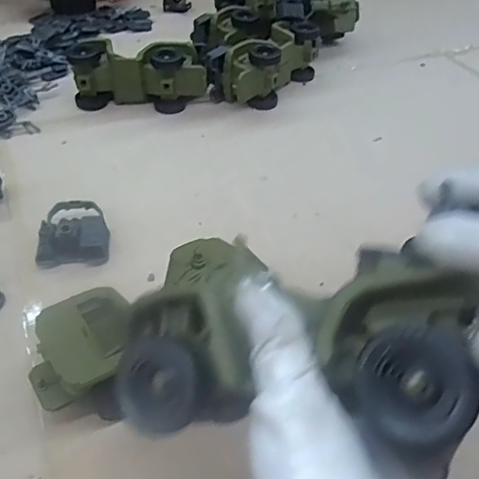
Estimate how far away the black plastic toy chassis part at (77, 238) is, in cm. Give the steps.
Opposite edges: (38, 234), (109, 234)
True size ≈ 7.2 cm
Size in the image = 109 - 38 = 71 px
Focal length ≈ 510 px
Depth = focal length × true size / size in the image = 510 × 7.2 / 71 = 51.7 cm
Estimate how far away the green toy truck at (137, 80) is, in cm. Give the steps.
Opposite edges: (72, 71), (206, 76)
True size ≈ 18.7 cm
Size in the image = √((206 - 72)² + (76 - 71)²) = 134 px
Depth = focal length × true size / size in the image = 510 × 18.7 / 134 = 71.2 cm
